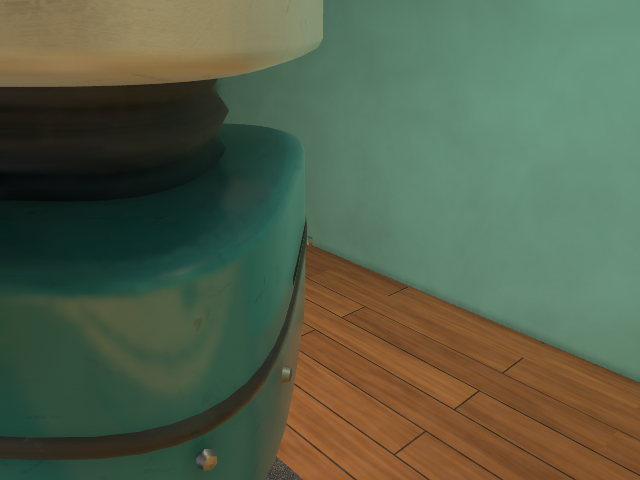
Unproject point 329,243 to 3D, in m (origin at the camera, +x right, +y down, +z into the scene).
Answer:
(0.049, 0.018, 2.762)

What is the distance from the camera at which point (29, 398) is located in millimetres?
160

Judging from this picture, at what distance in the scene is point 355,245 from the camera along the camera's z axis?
2619mm

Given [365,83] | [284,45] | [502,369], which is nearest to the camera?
[284,45]

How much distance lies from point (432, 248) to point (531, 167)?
563mm

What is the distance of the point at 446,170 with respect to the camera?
2123mm

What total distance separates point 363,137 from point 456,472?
148.2cm

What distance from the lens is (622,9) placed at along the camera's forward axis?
1.544 m

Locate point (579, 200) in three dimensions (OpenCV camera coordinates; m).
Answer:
(0.855, -0.130, 1.764)

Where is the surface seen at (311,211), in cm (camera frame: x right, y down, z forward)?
(-4.5, -14.9, 280.8)

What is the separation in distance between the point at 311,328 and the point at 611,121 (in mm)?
1237

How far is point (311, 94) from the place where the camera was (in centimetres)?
259.6

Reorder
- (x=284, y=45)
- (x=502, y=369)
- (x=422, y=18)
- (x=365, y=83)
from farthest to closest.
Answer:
(x=365, y=83)
(x=422, y=18)
(x=502, y=369)
(x=284, y=45)

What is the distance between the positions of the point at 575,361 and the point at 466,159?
32.39 inches

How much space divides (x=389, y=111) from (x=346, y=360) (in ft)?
3.484

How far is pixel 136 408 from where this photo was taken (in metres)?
0.165

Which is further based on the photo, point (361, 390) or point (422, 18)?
point (422, 18)

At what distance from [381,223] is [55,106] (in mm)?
2286

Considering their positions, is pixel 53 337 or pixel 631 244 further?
pixel 631 244

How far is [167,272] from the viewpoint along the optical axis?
158mm

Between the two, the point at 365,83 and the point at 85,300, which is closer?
the point at 85,300

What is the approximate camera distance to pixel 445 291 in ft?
7.453

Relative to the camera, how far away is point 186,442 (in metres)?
0.177
